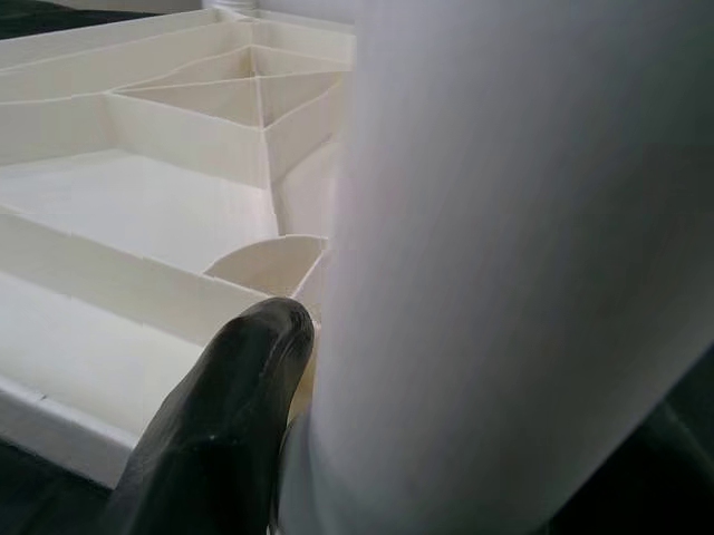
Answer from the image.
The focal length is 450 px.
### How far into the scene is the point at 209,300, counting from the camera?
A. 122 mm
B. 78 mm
A.

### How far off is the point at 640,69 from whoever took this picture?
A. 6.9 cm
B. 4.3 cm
B.

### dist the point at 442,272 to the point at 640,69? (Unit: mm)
29 mm

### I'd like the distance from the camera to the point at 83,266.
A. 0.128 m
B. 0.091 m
A.

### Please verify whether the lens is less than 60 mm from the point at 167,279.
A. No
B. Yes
A.

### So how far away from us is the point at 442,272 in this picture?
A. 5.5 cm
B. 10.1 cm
A.

